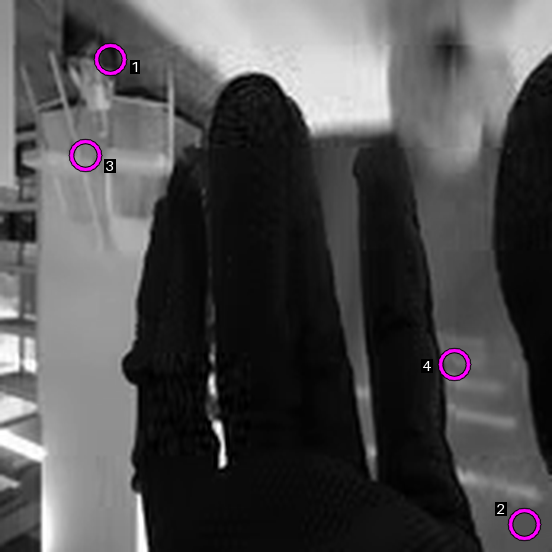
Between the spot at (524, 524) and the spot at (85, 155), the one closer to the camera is the spot at (524, 524).
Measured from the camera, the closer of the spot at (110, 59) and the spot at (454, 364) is the spot at (454, 364).
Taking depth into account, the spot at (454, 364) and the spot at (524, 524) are 0.32 meters apart.
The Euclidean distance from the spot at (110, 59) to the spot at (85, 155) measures 1.29 meters.
